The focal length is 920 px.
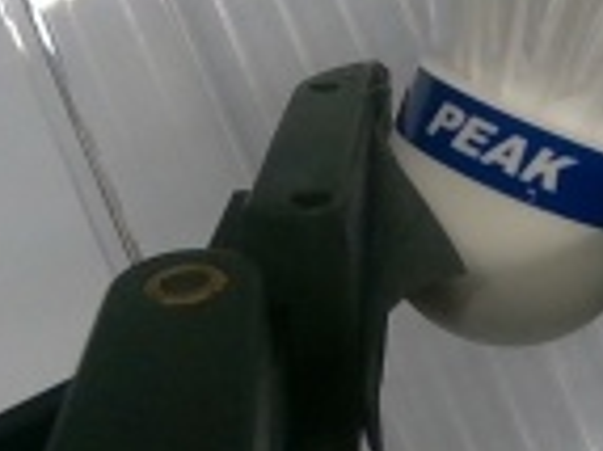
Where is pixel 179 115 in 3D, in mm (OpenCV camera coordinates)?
(-22, -20, 174)

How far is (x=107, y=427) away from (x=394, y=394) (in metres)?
0.110

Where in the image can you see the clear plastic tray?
(65, 115)

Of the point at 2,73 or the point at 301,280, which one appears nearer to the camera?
the point at 301,280

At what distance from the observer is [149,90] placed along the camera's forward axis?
17.4 cm

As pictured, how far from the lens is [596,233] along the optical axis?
92 mm

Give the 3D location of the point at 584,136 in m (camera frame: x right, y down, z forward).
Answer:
(0.029, -0.009, 0.090)

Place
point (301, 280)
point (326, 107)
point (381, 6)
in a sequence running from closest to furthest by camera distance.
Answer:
point (301, 280)
point (326, 107)
point (381, 6)

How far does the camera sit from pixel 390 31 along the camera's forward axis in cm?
16.8

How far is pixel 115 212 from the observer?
0.577ft

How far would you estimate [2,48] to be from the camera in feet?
0.582

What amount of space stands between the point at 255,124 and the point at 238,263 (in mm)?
92

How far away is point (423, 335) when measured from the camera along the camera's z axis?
170 millimetres

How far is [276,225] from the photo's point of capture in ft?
0.270

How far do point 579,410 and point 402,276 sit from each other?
87 millimetres

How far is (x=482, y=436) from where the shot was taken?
0.169 m

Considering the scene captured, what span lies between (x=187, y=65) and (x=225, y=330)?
0.106 m

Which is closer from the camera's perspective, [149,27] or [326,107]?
[326,107]
